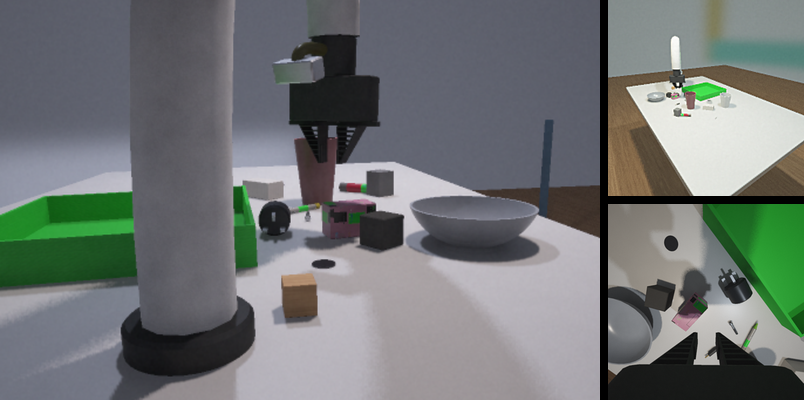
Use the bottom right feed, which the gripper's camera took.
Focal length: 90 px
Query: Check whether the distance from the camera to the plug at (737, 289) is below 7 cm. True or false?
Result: false
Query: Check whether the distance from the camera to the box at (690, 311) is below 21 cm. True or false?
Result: true
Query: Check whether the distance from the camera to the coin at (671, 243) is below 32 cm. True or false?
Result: true
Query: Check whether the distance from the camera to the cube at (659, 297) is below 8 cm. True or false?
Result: false
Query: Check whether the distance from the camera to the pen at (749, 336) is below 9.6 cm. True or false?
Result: false
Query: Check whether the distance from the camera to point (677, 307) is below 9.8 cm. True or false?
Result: false
